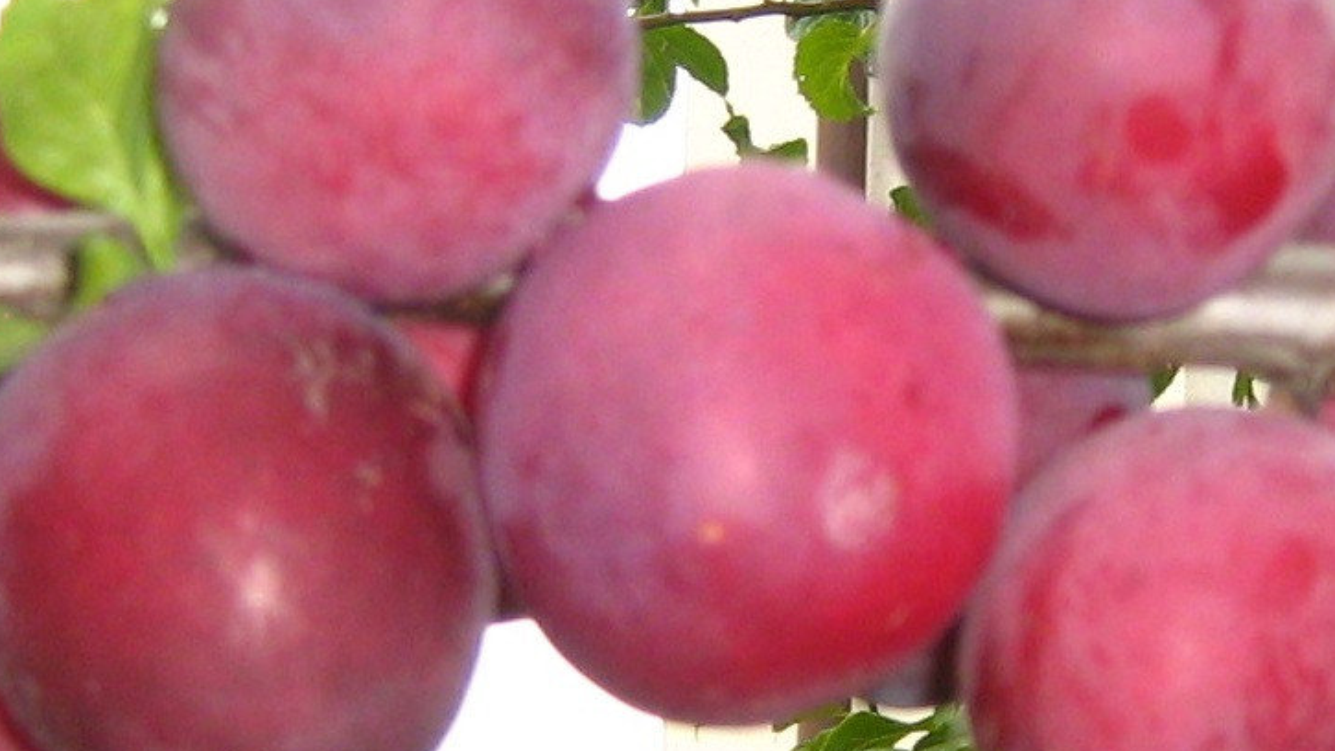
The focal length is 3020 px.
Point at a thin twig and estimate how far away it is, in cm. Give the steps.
Position in the image: (763, 11)
Opposite edges: (636, 21), (881, 0)
Span in pixels = sqrt((881 - 636)^2 + (21 - 0)^2) = 246 px
True span ≈ 3.7 cm
Distance from the camera = focal length * true span / span in pixels = 3020 * 3.7 / 246 = 45.4 cm
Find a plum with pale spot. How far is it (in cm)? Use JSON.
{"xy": [225, 554], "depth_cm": 20.8}
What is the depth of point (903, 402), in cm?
20.9
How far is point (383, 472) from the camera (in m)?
0.212
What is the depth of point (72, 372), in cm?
21.1
